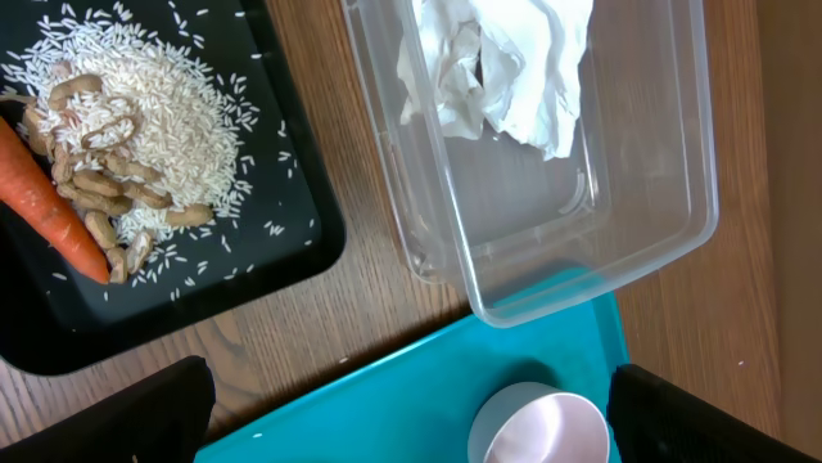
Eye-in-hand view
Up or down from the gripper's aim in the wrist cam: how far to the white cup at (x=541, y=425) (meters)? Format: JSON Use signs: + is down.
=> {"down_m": 0.242}
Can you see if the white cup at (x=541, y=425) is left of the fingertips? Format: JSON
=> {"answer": false}
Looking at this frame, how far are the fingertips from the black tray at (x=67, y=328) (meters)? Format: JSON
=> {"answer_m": 0.258}
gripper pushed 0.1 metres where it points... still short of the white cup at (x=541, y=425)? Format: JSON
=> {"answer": true}
